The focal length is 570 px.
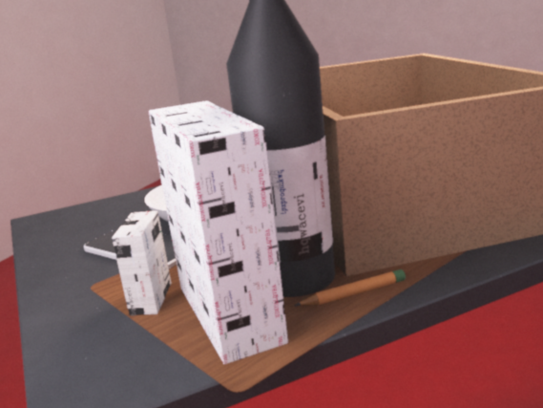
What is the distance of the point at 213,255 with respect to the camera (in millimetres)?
453

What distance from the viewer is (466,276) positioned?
0.583 meters

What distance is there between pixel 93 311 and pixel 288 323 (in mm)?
213

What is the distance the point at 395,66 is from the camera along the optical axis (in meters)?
0.959

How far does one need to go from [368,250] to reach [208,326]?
0.194m

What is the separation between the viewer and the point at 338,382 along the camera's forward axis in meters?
1.887

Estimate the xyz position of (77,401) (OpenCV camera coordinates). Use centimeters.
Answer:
(-15.6, 15.9, 46.3)

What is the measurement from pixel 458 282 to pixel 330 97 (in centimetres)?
46.5

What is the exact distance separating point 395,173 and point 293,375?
230 millimetres

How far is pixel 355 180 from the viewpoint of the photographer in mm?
578

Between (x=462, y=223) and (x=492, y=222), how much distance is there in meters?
0.039

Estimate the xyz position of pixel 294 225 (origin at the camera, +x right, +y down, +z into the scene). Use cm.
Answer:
(2.2, 2.0, 55.4)

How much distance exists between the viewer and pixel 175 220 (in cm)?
55.9

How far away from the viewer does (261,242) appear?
18.35 inches

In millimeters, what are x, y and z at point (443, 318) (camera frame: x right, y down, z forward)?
(170, 113, 558)

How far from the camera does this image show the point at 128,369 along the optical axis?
497 mm

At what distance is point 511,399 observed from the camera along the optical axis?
5.628 ft
